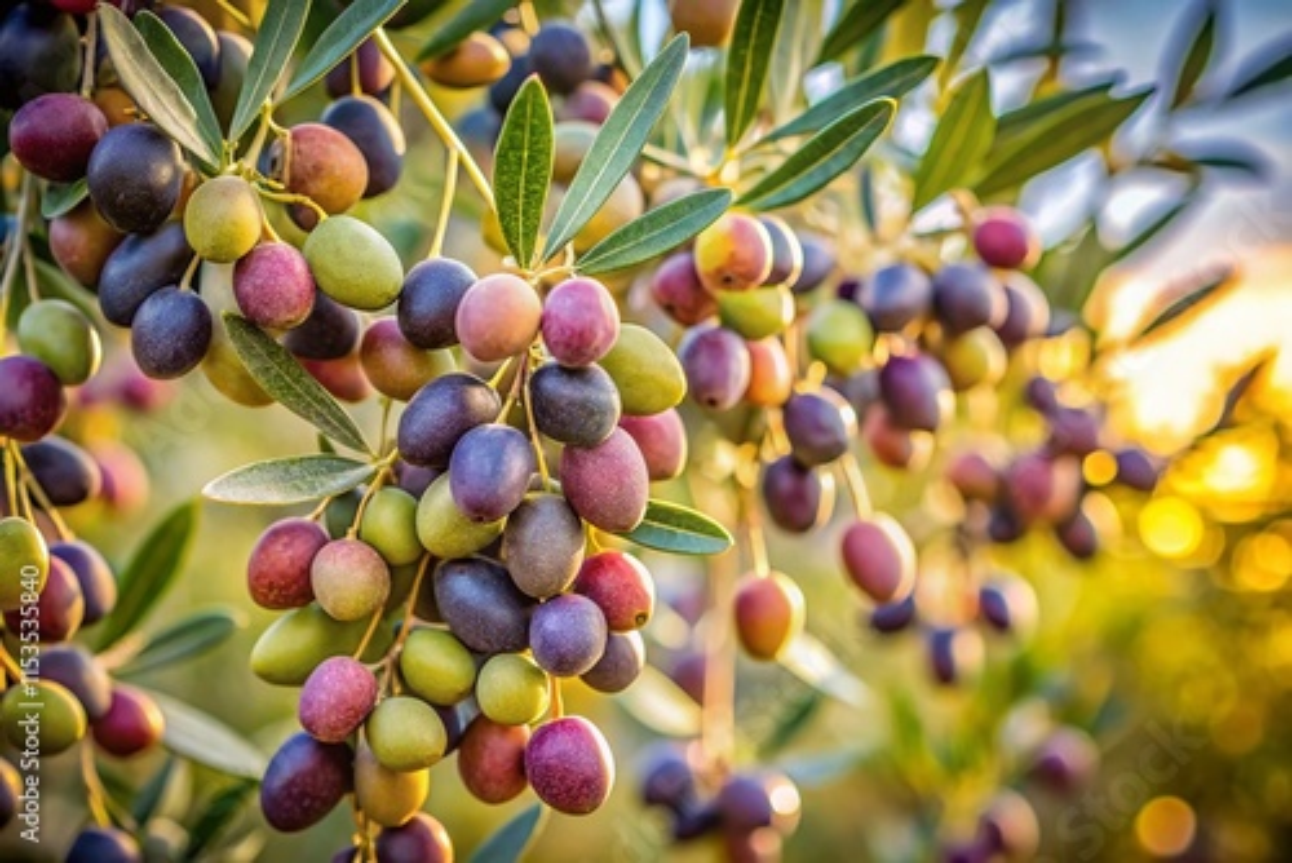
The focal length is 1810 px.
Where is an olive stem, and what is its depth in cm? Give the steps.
Location: (432, 114)
Edges: (375, 32), (497, 207)
Apparent span = sqrt((497 - 375)**2 + (207 - 32)**2) = 213 px
True span ~ 4.5 cm
Depth = focal length * true span / apparent span = 1810 * 4.5 / 213 = 38.2 cm
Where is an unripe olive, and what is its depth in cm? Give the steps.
Location: (355, 264)
Edges: (313, 231), (396, 298)
Apparent span = sqrt((396 - 313)**2 + (298 - 231)**2) = 107 px
True span ~ 2.0 cm
Depth = focal length * true span / apparent span = 1810 * 2.0 / 107 = 33.8 cm
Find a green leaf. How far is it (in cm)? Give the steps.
Location: (618, 143)
Edges: (546, 257), (686, 34)
Apparent span = sqrt((686 - 546)**2 + (257 - 34)**2) = 263 px
True span ~ 5.2 cm
Depth = focal length * true span / apparent span = 1810 * 5.2 / 263 = 35.8 cm
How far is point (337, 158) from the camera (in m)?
0.369
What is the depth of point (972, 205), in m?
0.502
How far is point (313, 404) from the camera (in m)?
0.362
